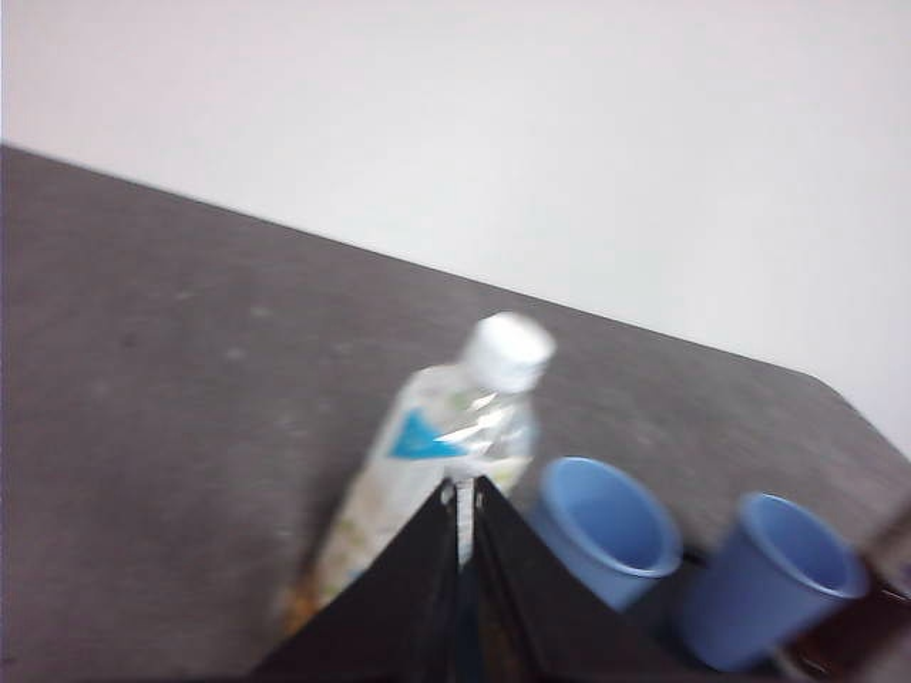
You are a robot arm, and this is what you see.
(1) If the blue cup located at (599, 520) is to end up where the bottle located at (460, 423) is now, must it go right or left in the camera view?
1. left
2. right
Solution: 1. left
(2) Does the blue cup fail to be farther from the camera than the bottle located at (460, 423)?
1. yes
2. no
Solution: 2. no
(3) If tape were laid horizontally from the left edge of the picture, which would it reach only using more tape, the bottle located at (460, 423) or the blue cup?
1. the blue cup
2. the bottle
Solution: 1. the blue cup
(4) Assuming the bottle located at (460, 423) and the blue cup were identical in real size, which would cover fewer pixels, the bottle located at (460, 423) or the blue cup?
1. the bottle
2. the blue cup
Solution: 2. the blue cup
